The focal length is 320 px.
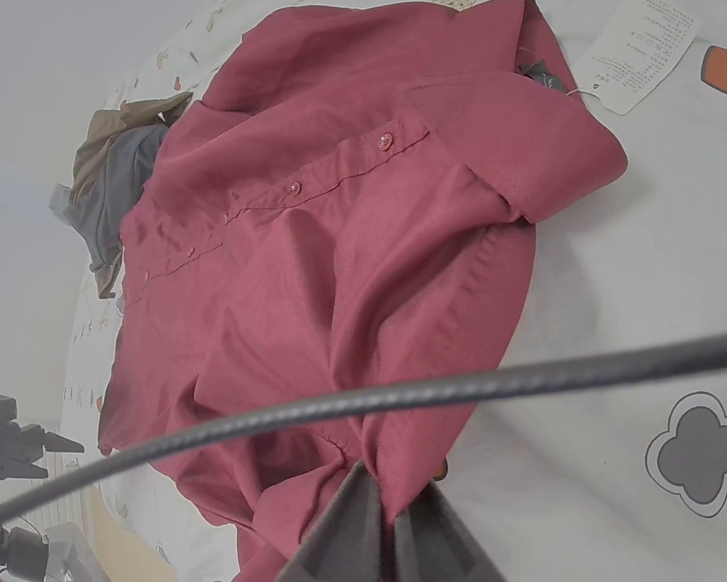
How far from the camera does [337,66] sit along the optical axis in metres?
0.210

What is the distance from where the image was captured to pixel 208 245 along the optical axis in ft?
1.000

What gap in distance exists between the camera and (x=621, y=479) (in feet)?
0.300

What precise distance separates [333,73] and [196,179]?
0.160m

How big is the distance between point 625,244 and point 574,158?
5.2 cm

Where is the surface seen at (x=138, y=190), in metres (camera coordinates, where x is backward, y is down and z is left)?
(-0.555, -0.198, 0.450)

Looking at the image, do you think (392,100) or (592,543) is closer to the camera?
(592,543)

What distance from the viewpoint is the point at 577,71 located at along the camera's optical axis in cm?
14.1

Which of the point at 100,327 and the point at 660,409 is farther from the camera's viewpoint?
the point at 100,327

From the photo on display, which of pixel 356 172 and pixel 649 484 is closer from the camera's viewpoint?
pixel 649 484

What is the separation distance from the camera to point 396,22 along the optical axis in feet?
0.603

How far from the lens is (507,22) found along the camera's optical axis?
0.144 metres

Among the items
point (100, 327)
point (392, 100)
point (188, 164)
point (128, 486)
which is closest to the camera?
point (392, 100)

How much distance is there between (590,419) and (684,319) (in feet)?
0.187

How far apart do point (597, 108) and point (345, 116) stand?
15.4cm

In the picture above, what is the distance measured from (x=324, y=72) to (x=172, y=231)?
0.902 feet

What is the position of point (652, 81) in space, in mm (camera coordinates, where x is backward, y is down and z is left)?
(-114, -115, -154)

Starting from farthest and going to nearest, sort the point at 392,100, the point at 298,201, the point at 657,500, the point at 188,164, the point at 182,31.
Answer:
1. the point at 182,31
2. the point at 188,164
3. the point at 298,201
4. the point at 392,100
5. the point at 657,500

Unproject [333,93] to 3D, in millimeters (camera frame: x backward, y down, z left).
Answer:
(-202, -136, 23)

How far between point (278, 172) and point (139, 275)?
1.040ft

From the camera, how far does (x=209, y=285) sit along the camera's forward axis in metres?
0.282

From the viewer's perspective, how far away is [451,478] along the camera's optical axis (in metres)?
0.132

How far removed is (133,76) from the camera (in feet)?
3.010
